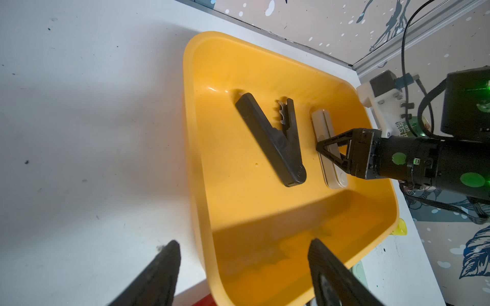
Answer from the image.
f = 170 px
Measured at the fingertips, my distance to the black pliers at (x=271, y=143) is 15.6 centimetres.
